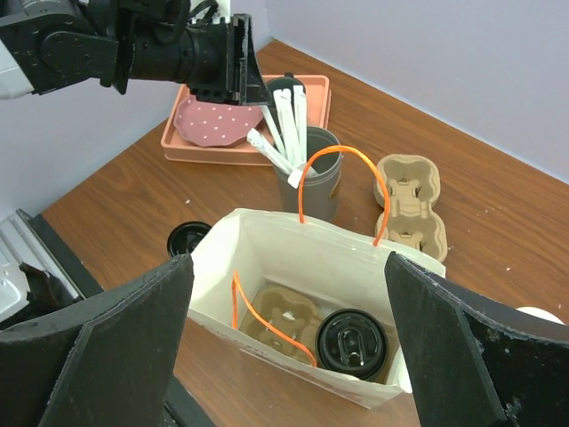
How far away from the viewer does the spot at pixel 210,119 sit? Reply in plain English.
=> The range from the camera to the spot at pixel 210,119 is 0.759 m.
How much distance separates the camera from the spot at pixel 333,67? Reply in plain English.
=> Relative to the camera, the spot at pixel 333,67 sits at a depth of 0.854 m.
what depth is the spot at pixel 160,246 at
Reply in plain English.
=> The spot at pixel 160,246 appears at a camera distance of 0.647 m.
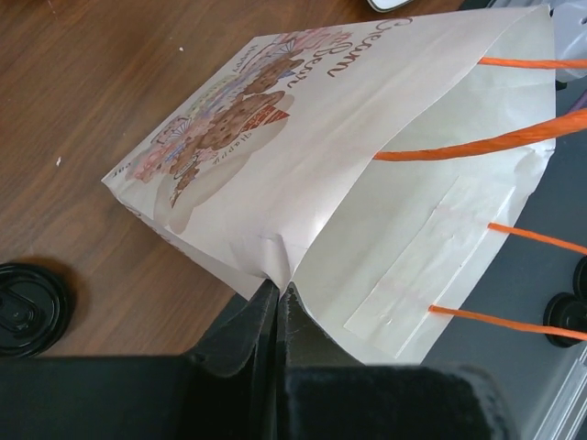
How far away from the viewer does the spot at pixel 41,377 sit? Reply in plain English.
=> The range from the camera to the spot at pixel 41,377 is 0.032 m.
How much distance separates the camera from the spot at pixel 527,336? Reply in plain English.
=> Relative to the camera, the spot at pixel 527,336 sits at a depth of 0.566 m.
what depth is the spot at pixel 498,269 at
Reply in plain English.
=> The spot at pixel 498,269 appears at a camera distance of 0.537 m.
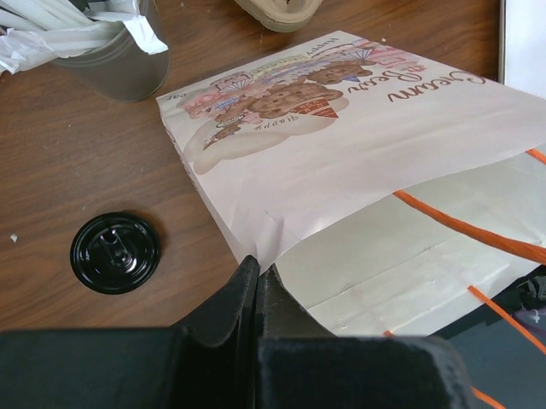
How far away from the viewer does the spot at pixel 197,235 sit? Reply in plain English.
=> The range from the camera to the spot at pixel 197,235 is 0.413 m.
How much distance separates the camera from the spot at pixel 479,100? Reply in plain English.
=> Relative to the camera, the spot at pixel 479,100 sits at a depth of 0.181 m.
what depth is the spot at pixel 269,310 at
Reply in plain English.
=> The spot at pixel 269,310 appears at a camera distance of 0.087 m.
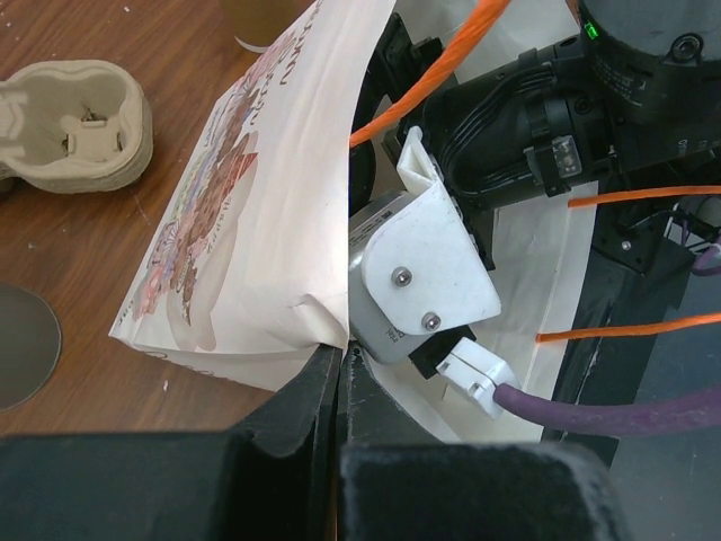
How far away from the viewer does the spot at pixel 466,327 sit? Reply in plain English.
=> The range from the camera to the spot at pixel 466,327 is 0.144 m.
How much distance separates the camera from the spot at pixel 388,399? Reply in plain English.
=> Relative to the camera, the spot at pixel 388,399 sits at a depth of 0.094 m.
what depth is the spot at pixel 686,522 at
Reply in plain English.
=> The spot at pixel 686,522 appears at a camera distance of 0.385 m.
